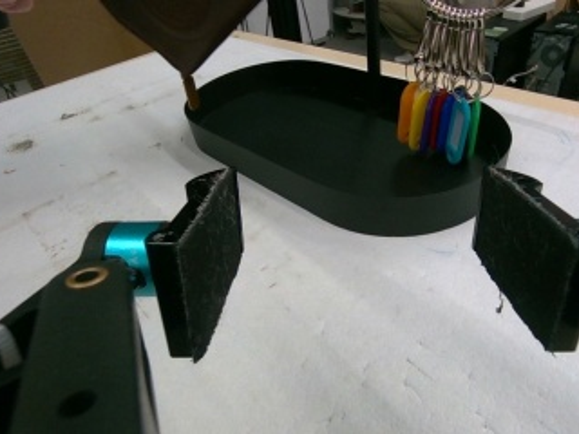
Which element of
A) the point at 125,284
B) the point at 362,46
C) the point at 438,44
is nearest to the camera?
the point at 125,284

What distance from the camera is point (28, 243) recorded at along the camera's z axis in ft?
0.963

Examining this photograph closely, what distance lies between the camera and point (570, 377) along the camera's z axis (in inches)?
5.94

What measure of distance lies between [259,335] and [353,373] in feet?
0.167

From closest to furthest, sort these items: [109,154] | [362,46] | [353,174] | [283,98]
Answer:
1. [353,174]
2. [109,154]
3. [283,98]
4. [362,46]

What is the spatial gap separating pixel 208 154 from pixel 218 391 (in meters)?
0.215

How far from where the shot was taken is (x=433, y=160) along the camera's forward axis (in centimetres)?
28.4

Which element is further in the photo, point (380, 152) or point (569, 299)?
point (380, 152)

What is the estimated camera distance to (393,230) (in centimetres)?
22.9

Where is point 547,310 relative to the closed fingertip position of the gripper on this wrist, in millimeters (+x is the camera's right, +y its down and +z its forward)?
(33, 13, -35)

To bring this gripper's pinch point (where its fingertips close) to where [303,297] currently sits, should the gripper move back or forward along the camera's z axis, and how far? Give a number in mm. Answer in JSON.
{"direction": "forward", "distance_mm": 99}

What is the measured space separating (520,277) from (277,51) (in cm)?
53.7

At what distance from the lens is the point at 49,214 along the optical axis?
12.53 inches

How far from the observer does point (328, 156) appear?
31.4cm

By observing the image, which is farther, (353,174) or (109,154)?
(109,154)

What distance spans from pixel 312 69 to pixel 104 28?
5.289 ft

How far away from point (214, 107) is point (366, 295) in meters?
0.285

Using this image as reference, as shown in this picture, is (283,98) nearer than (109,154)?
No

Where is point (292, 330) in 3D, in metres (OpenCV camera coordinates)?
(0.002, 0.056, 0.196)

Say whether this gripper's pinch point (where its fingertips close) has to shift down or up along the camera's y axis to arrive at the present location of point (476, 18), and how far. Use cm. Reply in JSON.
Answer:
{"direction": "up", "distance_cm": 12.2}

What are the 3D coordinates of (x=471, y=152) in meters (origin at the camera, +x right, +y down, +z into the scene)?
(0.132, -0.047, 0.274)

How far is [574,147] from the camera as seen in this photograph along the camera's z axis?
0.269 m

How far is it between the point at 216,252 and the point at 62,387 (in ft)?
0.153

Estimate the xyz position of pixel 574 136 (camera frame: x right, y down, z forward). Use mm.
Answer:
(218, -62, 280)

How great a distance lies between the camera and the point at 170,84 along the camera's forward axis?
512 millimetres

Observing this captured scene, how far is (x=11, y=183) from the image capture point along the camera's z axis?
36.9 cm

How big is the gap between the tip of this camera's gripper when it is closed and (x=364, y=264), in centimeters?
11.3
